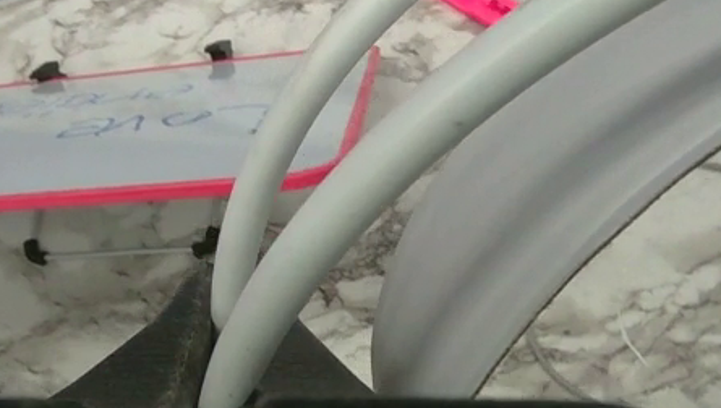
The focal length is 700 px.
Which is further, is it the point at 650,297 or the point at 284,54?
the point at 284,54

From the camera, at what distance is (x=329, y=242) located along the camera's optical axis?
0.259 feet

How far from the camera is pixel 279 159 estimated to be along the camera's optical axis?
0.11 meters

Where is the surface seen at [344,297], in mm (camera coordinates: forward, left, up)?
(478, 12, -63)

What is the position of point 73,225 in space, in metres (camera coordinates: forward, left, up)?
(0.526, 0.225, -0.017)

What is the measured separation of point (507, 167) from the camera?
0.329 ft

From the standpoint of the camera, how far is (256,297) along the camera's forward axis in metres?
0.08

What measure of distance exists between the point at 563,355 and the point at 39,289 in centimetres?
37.3

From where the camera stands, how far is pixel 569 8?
0.232 ft

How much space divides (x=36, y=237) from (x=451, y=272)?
0.50 meters

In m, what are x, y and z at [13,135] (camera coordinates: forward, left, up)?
(0.368, 0.193, 0.038)

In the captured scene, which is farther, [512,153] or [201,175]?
[201,175]

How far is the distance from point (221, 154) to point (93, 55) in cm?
36.5

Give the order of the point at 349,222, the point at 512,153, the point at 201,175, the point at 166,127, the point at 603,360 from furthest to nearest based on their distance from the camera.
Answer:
1. the point at 603,360
2. the point at 166,127
3. the point at 201,175
4. the point at 512,153
5. the point at 349,222

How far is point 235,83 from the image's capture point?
1.442 ft

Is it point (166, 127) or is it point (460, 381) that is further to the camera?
point (166, 127)

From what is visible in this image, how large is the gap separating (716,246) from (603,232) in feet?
1.36

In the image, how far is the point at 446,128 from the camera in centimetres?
7.4

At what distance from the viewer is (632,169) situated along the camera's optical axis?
0.291 ft

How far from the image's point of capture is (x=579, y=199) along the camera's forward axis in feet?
0.30

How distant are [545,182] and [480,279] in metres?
0.02

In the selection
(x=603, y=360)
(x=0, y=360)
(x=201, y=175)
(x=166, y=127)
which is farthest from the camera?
(x=0, y=360)

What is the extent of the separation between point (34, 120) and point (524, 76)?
1.271 ft
